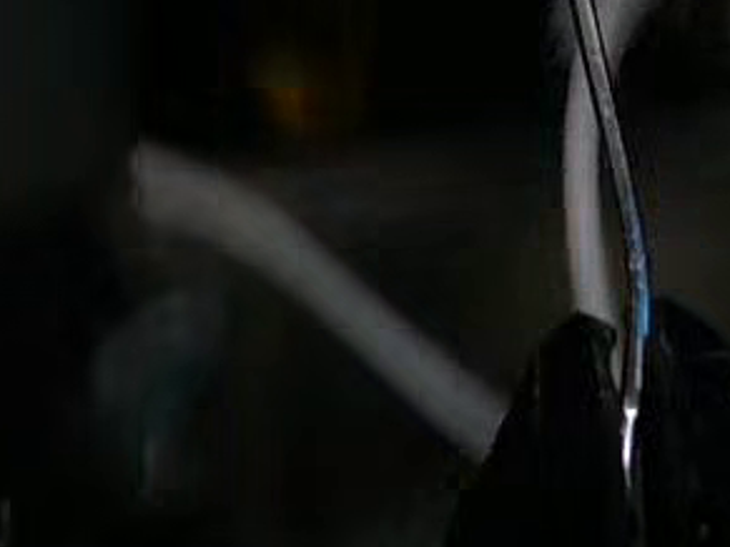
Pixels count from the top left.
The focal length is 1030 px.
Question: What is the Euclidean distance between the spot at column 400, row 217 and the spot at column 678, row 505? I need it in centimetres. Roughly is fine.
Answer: 35 cm

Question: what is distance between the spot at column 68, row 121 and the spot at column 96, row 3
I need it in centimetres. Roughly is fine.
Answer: 4 cm

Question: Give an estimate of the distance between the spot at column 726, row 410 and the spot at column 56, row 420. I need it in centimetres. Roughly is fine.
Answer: 21 cm

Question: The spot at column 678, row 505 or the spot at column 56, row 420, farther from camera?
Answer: the spot at column 56, row 420

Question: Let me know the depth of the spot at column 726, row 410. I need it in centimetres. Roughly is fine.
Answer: 8 cm

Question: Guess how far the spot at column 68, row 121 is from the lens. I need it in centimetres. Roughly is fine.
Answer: 36 cm

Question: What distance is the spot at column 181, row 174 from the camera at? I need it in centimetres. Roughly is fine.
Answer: 39 cm

